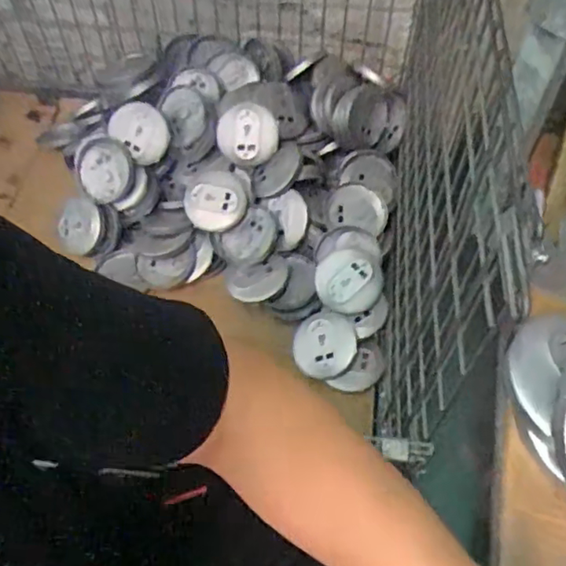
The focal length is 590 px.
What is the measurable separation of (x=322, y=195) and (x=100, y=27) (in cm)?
60.9

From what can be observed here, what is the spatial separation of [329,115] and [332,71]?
97mm

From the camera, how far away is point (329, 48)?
4.497 ft

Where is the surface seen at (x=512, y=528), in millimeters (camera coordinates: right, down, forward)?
(167, 179, 429)

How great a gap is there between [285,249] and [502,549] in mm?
806

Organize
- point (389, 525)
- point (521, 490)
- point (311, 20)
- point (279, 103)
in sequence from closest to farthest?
point (389, 525) → point (521, 490) → point (279, 103) → point (311, 20)

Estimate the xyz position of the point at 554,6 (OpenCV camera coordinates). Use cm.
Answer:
(27.4, -27.9, 59.4)

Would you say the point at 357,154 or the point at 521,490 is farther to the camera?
the point at 357,154

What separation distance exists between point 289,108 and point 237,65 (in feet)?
0.465

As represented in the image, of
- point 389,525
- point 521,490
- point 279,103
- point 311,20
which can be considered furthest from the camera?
point 311,20

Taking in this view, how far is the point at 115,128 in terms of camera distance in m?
1.163

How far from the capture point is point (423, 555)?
34.4 centimetres

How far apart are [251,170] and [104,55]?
46.0cm

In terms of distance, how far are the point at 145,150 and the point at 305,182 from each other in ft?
1.073

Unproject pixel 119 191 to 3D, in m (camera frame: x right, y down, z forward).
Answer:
(-0.326, -0.182, 1.170)

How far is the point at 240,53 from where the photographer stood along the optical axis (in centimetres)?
120.1

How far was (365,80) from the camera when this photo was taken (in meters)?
1.258

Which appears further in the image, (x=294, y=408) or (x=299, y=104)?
(x=299, y=104)

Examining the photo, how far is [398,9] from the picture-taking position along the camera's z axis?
122.1cm

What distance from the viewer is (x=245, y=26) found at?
1.366 meters

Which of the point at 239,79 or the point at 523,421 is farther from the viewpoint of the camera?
the point at 239,79

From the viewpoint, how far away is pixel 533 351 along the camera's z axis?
1.603ft

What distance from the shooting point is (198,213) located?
1.179 m
